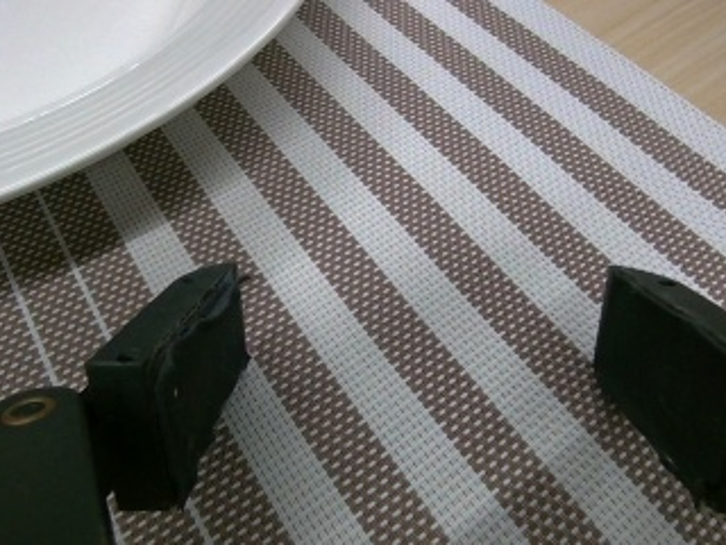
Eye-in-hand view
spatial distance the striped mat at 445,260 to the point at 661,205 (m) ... 0.058
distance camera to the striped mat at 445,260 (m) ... 0.115
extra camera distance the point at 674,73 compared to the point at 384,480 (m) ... 0.052
